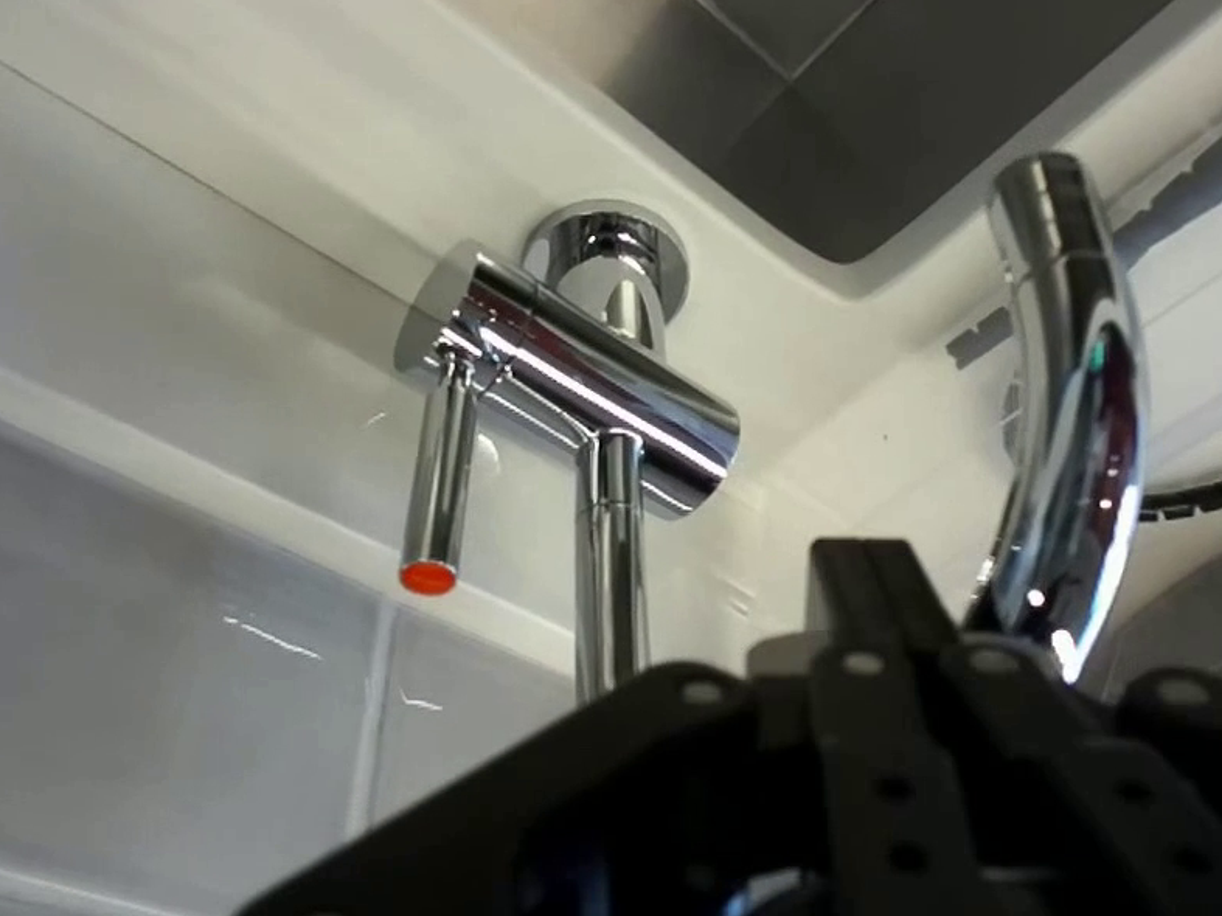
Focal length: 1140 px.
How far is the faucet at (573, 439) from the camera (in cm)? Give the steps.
True size ≈ 9.4 cm
Opposite edges: (395, 364), (708, 496)
Size in the image = √((708 - 395)² + (496 - 364)²) = 340 px
Distance from the camera = focal length · true size / size in the image = 1140 · 9.4 / 340 = 31.5 cm
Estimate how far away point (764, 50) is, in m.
0.490
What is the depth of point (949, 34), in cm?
43.3
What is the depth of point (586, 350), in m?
0.302
